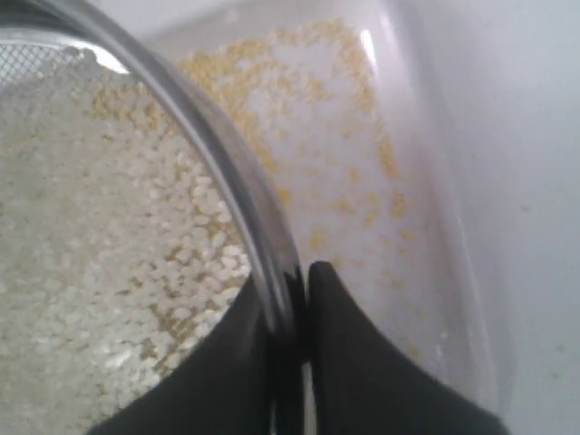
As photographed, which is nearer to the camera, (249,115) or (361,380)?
(361,380)

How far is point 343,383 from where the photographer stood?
74mm

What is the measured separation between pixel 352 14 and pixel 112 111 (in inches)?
3.94

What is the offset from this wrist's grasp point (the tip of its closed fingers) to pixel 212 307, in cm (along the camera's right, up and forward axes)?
(-2.5, 0.0, 1.7)

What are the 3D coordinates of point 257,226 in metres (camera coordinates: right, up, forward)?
(-0.006, -0.005, 0.086)

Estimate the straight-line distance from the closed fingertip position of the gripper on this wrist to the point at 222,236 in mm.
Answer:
36

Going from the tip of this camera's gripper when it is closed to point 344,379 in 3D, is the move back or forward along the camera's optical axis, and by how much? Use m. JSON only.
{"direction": "back", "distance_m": 0.046}

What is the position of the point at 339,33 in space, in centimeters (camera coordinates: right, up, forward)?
(2.1, 6.7, 18.3)

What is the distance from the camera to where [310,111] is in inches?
7.18

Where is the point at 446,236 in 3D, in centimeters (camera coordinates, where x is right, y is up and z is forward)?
(5.9, -1.4, 16.9)

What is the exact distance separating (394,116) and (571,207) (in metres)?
0.07

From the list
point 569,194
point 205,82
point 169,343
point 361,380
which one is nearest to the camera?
point 361,380

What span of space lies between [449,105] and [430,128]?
0.037 feet

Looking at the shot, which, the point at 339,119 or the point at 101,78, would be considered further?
the point at 339,119

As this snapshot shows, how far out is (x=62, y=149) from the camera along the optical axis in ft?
0.47

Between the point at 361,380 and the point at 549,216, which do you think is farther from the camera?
the point at 549,216

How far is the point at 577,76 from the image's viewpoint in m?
0.17

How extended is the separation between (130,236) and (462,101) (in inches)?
5.12

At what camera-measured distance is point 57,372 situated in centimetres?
14.6

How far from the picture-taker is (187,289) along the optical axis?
13.9cm

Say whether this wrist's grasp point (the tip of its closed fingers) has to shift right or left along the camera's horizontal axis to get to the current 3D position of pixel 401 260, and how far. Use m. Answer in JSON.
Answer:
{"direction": "right", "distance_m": 0.042}

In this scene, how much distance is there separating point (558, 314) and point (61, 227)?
0.17 metres

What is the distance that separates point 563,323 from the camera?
16.0 cm

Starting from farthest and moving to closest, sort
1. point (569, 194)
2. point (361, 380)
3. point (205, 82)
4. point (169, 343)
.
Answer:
point (205, 82)
point (569, 194)
point (169, 343)
point (361, 380)

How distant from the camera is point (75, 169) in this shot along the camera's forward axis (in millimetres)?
144

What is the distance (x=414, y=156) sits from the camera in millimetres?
172

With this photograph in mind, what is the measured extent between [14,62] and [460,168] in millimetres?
159
